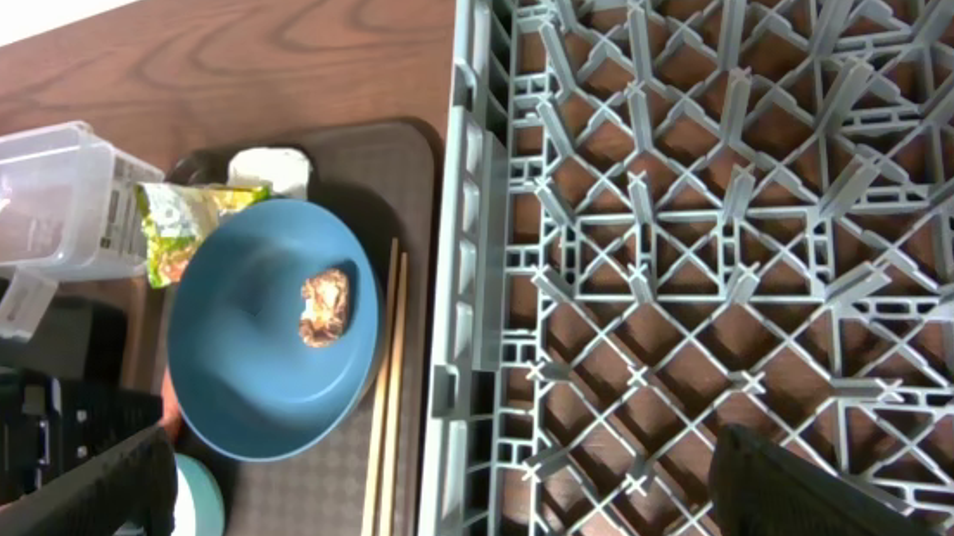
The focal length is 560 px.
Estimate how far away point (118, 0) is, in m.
0.673
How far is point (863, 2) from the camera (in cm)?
34.3
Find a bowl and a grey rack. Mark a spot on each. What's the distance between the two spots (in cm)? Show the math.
Bowl: at (268, 391), depth ≈ 47.3 cm
Grey rack: at (790, 140), depth ≈ 35.4 cm
Offset across the image ≈ 41.3 cm
Depth offset = 47.3 − 35.4 = 11.9 cm
Straight-line distance = √(offset across the image² + depth offset²) = √(41.3² + 11.9²) = 43.0 cm
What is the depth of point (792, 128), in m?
0.355
